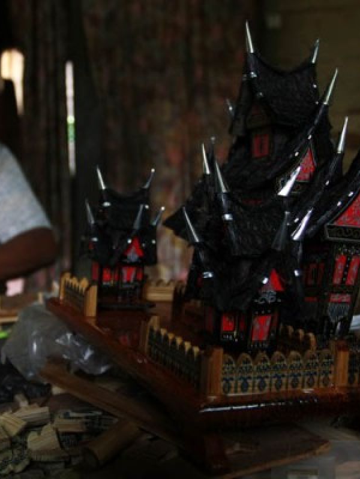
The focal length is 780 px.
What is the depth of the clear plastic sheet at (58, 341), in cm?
95.9
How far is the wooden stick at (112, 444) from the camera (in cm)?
75.3
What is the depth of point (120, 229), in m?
0.977
